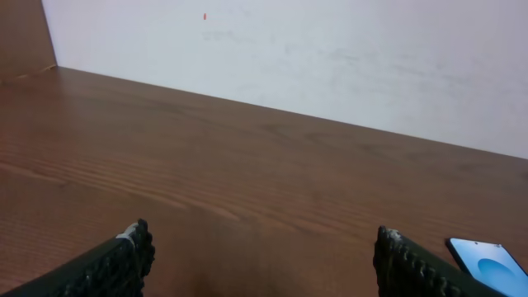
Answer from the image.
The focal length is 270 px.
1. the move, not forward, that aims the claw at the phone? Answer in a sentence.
Along its own axes, the gripper should go toward the phone by 25.9 cm right and 18.5 cm down.
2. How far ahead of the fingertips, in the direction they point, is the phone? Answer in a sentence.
The gripper's remaining advance to be level with the phone is 15.4 cm.
